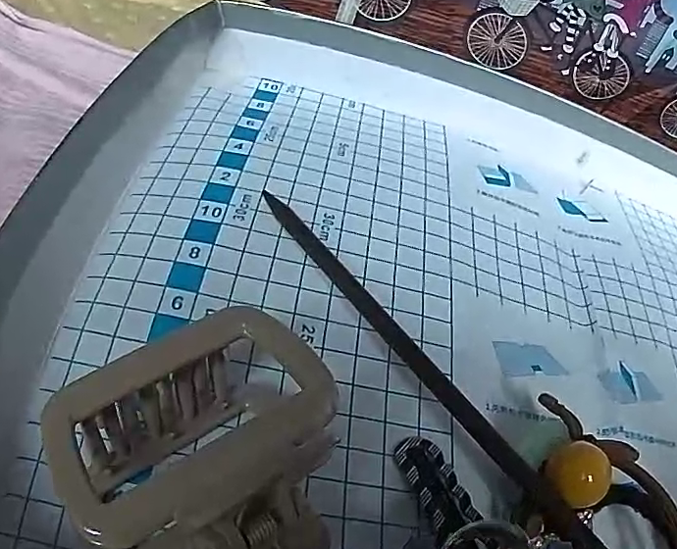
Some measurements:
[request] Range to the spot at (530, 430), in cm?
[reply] About 16.3 centimetres from the camera.
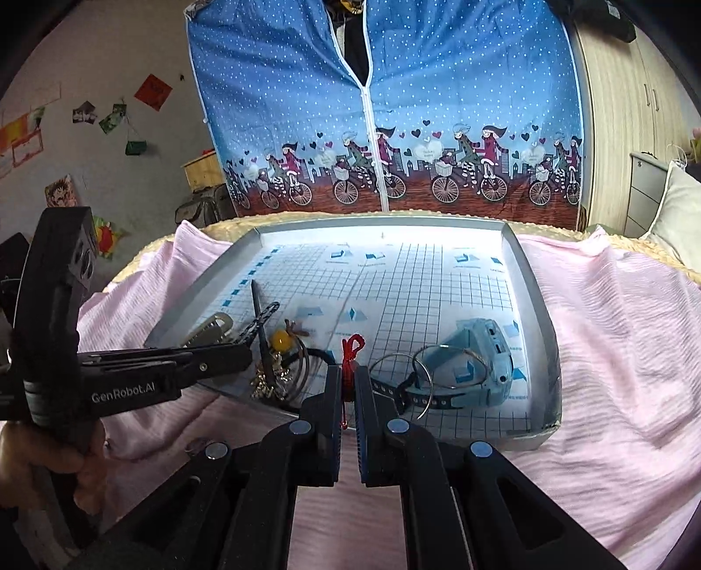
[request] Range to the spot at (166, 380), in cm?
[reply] About 9.9 centimetres from the camera.
